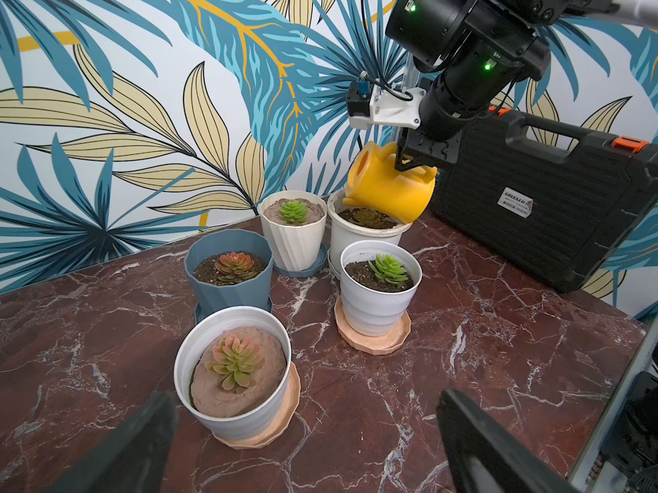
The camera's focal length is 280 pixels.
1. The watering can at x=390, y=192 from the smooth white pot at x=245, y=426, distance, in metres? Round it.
0.36
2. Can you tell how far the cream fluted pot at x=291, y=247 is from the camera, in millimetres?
535
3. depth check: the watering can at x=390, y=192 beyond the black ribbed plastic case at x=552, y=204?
No.
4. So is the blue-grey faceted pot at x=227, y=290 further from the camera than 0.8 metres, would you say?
No.
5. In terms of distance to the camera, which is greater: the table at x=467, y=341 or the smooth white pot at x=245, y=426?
table
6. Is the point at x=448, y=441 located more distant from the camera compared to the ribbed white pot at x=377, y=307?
No.
